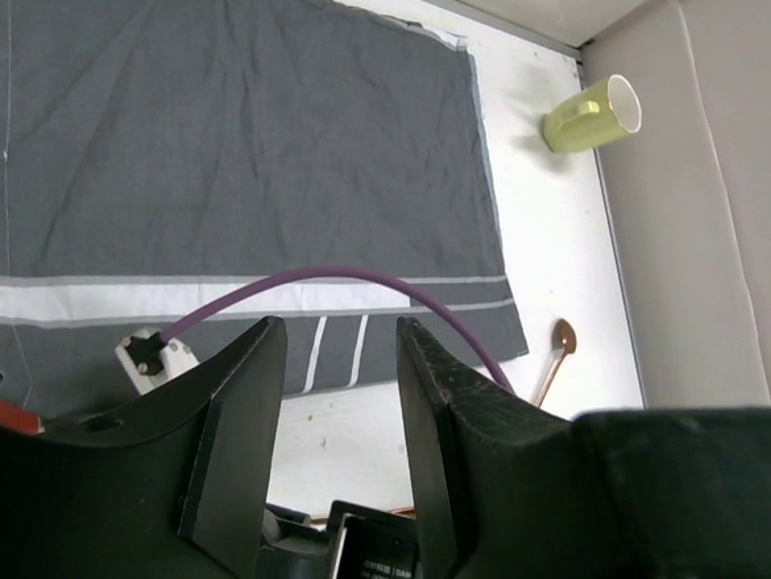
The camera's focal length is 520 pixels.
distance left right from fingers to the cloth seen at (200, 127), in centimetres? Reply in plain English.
The TCP must translate sideways to align with the cloth seen at (200, 127), by 13.0 cm left.
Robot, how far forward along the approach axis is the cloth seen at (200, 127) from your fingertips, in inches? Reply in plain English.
In the gripper's forward direction, the gap from the tips to the cloth seen at (200, 127) measures 11.7 in.
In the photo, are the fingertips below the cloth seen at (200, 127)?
Yes.
